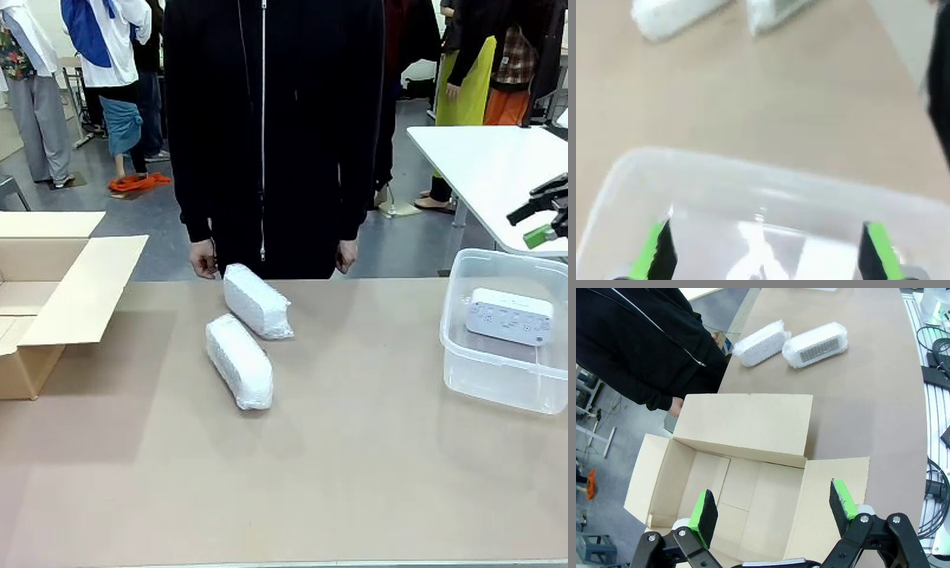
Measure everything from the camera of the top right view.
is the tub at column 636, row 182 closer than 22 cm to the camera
no
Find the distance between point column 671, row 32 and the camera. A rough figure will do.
Point column 671, row 32 sits about 52 cm away.
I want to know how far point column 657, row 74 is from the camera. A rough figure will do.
I'd estimate 49 cm.
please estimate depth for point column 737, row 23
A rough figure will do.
53 cm from the camera.
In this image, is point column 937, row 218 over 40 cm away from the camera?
no
